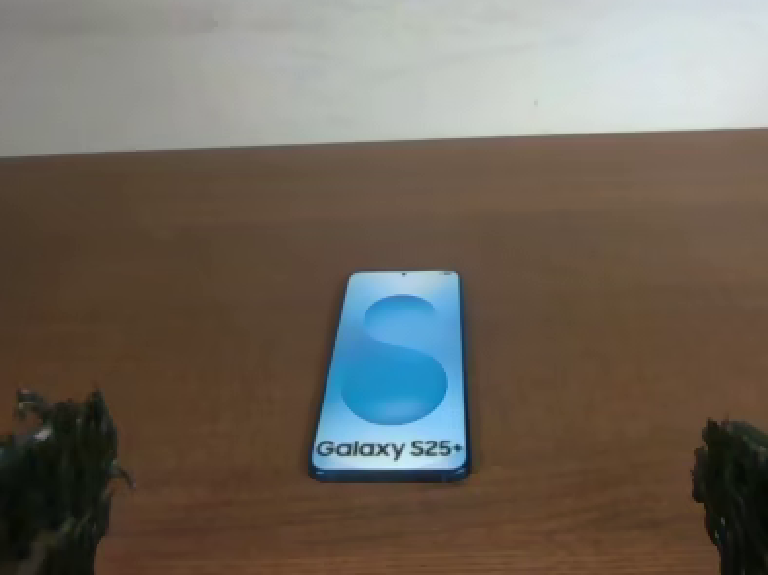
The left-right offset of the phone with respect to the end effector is 0.012 m to the left.
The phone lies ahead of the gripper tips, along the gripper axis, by 0.171 m.
